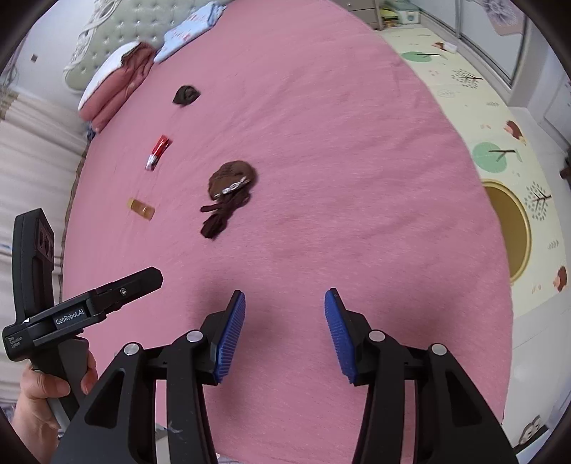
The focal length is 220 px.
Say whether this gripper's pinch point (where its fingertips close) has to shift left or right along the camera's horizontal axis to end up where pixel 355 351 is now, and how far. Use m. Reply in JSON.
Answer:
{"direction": "right", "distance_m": 0.026}

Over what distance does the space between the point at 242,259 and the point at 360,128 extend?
269 mm

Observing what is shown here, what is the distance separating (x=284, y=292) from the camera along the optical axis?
0.284m

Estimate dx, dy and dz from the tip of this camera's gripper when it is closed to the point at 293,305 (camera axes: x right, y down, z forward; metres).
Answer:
(0.012, 0.048, 0.147)

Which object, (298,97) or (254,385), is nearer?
(254,385)

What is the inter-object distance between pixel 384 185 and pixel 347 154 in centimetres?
7.1

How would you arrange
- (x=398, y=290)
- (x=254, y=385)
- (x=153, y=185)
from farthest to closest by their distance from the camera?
(x=153, y=185) → (x=254, y=385) → (x=398, y=290)

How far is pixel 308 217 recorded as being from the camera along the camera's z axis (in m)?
0.294

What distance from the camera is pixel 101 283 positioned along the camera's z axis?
0.526 m

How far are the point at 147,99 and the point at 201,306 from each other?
0.975 m

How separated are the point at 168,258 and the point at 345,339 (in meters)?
0.398

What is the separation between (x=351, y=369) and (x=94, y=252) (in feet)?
2.926

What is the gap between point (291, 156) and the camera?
325mm

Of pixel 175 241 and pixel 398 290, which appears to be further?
pixel 175 241

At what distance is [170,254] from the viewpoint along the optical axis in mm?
391

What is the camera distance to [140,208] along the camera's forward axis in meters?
0.444

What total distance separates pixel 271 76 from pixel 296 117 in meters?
0.167

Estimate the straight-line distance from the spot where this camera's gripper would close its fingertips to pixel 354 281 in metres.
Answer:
0.151

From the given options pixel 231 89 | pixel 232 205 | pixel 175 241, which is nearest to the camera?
pixel 232 205

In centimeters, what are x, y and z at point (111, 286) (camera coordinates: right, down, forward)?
(-11.7, 3.1, 11.3)

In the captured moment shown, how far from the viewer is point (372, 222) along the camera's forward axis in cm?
26.0

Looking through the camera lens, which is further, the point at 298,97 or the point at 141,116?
the point at 141,116

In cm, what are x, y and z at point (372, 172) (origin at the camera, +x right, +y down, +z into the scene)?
(12.1, -9.3, 27.2)

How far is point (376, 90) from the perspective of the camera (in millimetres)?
291

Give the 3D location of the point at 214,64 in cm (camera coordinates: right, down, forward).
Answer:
(-22.2, -56.7, 51.4)

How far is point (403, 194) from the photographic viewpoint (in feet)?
0.823

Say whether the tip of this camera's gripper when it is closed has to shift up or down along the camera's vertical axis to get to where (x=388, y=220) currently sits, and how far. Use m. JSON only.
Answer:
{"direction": "up", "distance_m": 0.061}
